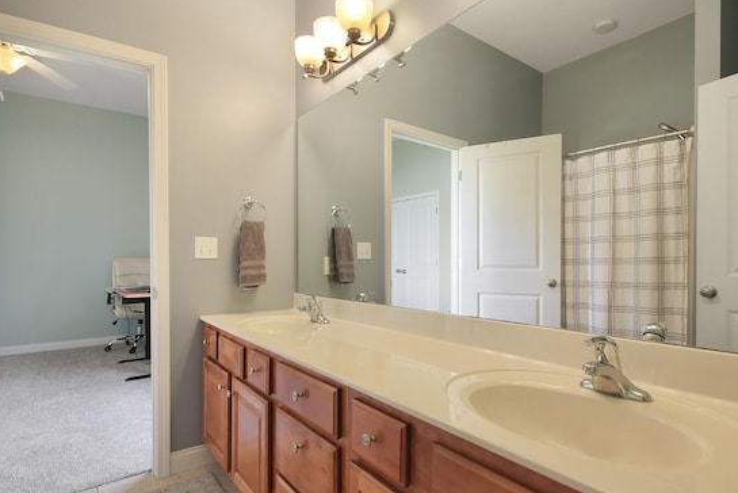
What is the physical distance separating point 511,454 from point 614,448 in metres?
0.36

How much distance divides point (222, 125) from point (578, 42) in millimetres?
1734

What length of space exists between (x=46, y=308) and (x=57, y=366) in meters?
0.94

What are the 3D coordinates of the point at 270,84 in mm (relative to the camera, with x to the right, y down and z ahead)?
(-576, -943, 2332)

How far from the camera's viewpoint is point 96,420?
2607mm

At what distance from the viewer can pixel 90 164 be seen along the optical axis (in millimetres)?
4705

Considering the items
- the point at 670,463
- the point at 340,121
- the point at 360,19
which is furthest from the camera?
the point at 340,121

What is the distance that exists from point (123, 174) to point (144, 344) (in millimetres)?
2116

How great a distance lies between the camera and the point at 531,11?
4.06 ft

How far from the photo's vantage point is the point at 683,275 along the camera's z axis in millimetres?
898

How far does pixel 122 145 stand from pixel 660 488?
5.82m

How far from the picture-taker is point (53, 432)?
7.92 feet

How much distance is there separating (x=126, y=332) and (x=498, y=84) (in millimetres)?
5247

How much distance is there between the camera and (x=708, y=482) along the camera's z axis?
489 mm

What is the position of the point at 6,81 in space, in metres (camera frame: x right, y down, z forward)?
(-3.64, -1.64, 4.04)

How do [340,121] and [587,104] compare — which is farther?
[340,121]

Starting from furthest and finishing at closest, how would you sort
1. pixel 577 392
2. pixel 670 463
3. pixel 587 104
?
pixel 587 104, pixel 577 392, pixel 670 463

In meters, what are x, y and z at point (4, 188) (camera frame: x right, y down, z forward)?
(-3.85, -0.60, 4.21)

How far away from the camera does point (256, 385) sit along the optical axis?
4.73 feet

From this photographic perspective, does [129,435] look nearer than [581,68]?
No

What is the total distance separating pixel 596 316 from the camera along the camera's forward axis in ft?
3.38

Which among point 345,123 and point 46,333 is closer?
point 345,123

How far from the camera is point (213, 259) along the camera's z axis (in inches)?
82.9
